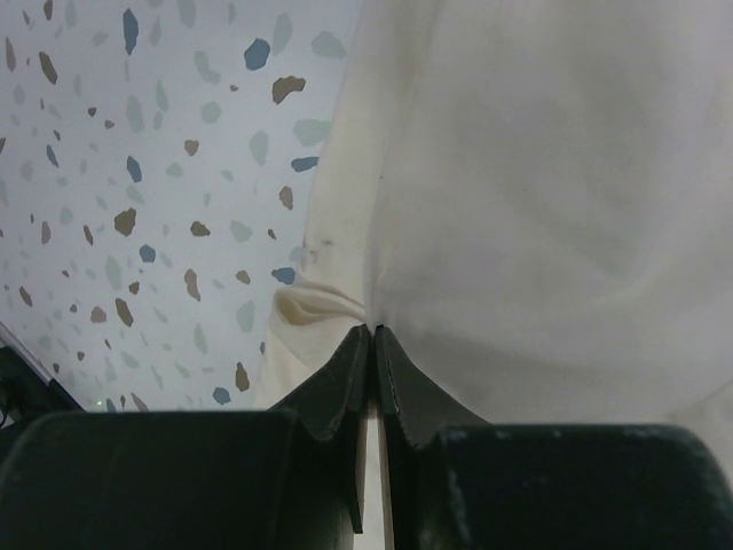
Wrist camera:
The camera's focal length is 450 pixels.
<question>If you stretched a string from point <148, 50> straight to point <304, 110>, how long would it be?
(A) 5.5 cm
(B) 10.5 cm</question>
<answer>B</answer>
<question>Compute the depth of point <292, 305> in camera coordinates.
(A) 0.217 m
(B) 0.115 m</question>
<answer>A</answer>
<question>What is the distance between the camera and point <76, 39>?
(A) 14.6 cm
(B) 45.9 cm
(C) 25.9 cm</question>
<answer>C</answer>
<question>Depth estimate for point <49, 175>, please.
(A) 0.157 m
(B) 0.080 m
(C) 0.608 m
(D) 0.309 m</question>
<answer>D</answer>
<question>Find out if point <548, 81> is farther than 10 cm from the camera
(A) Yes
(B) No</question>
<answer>A</answer>
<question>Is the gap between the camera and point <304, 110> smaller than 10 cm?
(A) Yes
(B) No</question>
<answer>B</answer>
